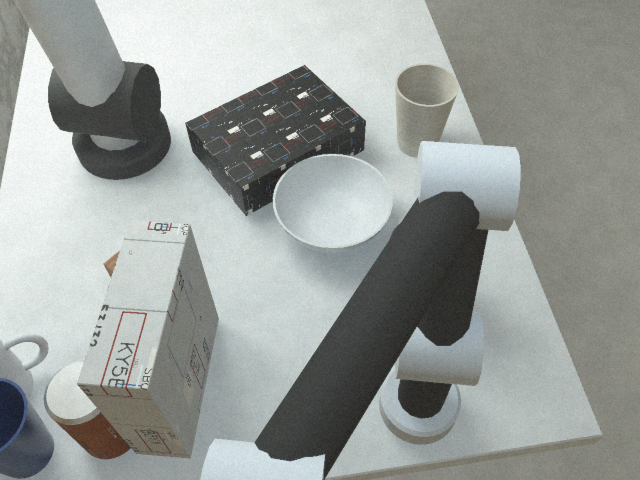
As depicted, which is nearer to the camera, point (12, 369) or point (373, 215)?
point (12, 369)

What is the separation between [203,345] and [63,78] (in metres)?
0.385

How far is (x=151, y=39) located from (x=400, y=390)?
77.5cm

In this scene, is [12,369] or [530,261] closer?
[12,369]

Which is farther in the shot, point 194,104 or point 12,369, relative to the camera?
point 194,104

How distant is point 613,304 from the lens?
4.844 ft

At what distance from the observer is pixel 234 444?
1.329 feet

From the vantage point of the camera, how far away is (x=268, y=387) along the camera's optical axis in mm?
740

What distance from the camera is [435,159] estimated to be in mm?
479

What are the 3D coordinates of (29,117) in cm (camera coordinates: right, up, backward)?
(-46.1, 19.4, -100.2)

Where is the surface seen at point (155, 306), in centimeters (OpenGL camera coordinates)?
(-15.0, -6.0, -57.4)

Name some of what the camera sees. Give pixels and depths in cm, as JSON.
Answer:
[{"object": "bowl", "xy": [332, 202], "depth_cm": 89.1}, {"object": "mug", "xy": [16, 366], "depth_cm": 70.6}]

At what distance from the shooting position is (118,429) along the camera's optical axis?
62.8 centimetres

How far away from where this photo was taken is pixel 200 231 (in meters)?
0.870

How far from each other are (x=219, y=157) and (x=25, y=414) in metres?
0.406

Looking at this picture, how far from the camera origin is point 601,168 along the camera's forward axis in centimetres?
171.6

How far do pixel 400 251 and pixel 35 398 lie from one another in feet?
1.676

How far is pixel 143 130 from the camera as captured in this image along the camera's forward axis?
2.889 feet
